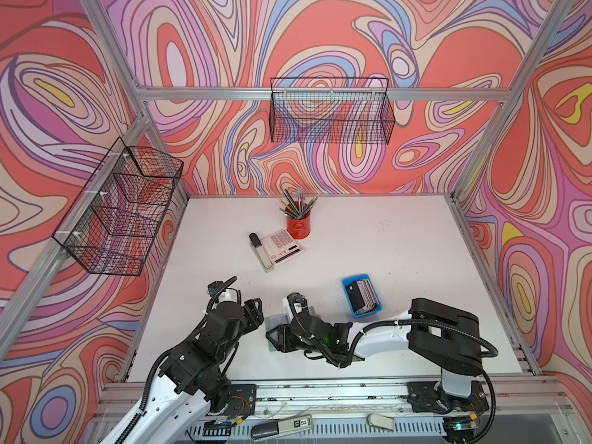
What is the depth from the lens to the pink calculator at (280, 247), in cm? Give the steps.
Physical span: about 11.7 cm
Opposite edges: (266, 254), (294, 240)
Span in the image = sqrt((294 - 266)^2 + (254 - 240)^2) = 31 px
Focal length: about 280 px
Distance from the camera = focal length * physical span / span in the image = 280 * 11.7 / 31 = 105.7 cm
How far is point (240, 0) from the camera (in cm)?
76.6
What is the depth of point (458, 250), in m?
1.080
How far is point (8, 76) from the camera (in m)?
0.534
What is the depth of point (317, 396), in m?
0.760
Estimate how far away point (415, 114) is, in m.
1.015
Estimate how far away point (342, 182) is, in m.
1.240
